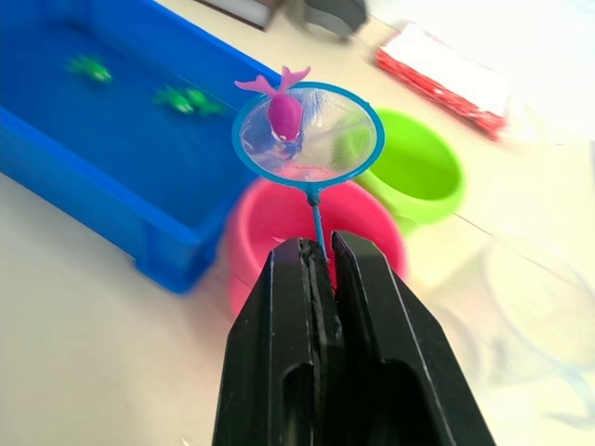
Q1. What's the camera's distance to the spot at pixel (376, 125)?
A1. The depth is 17.6 cm.

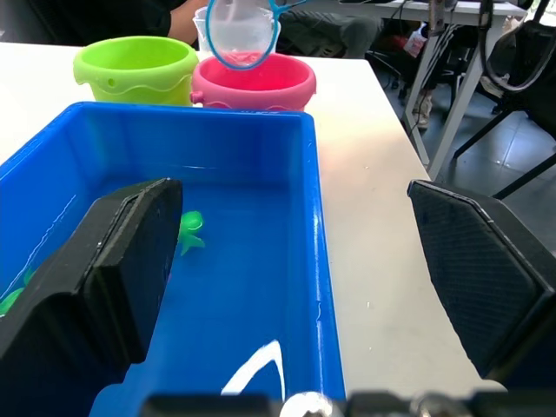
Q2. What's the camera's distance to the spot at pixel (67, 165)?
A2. The depth is 26.0 cm.

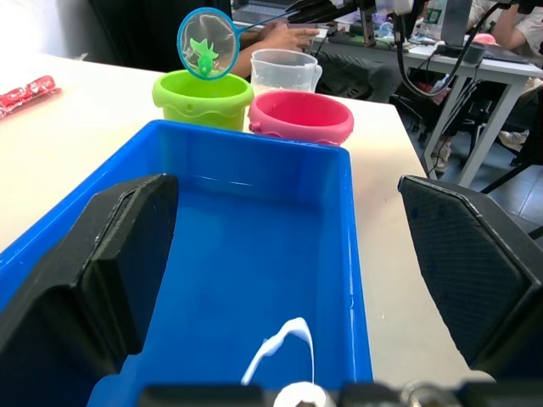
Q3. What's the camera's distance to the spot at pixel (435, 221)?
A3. The depth is 8.0 cm.

